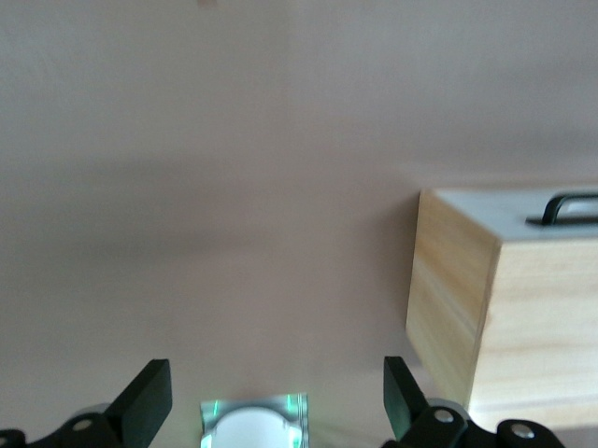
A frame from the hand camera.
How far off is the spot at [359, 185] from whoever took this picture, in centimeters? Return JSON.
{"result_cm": 52.6}
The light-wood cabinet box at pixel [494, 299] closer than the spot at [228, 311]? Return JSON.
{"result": true}
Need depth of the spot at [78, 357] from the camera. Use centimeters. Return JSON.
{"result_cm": 58.4}
